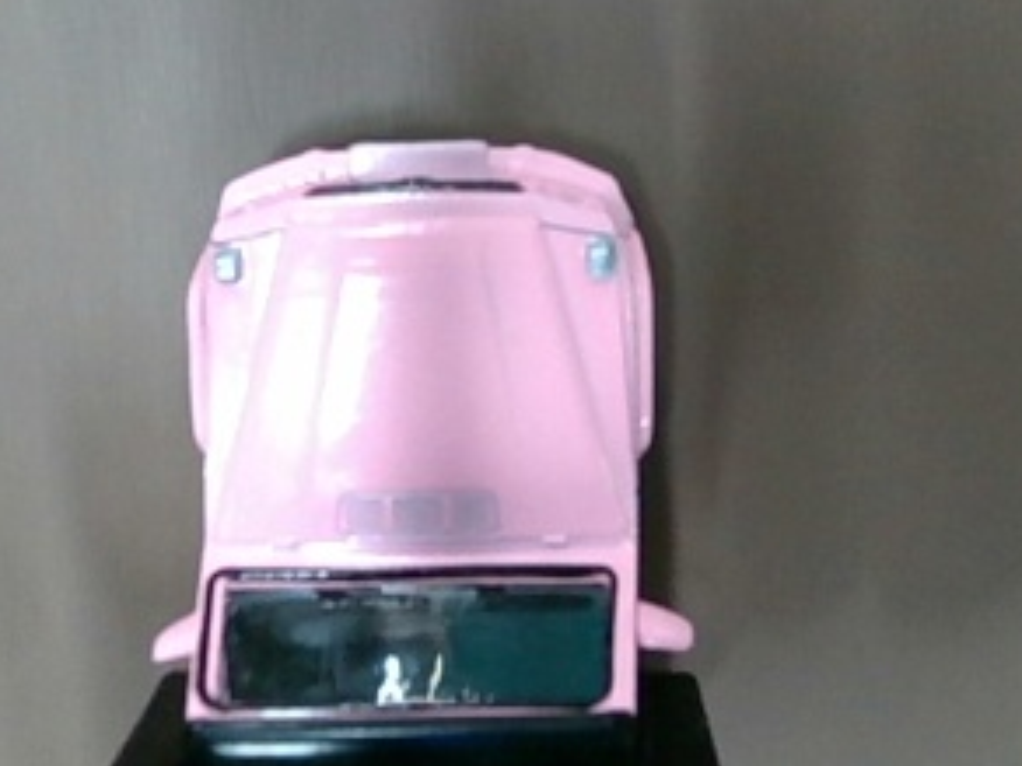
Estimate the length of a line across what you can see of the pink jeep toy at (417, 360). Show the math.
Physical size ≈ 5.7 cm
Edges: (414, 145), (424, 708)
Size in pixels = √((424 - 414)² + (708 - 145)²) = 563 px
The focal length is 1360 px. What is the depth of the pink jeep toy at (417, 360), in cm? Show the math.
Distance from the camera = focal length · physical size / size in pixels = 1360 · 5.7 / 563 = 13.8 cm
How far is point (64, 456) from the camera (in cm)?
16.4
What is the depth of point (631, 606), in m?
0.14
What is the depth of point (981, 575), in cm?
16.5
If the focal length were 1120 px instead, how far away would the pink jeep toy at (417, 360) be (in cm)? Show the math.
Distance from the camera = focal length · physical size / size in pixels = 1120 · 5.7 / 563 = 11.3 cm
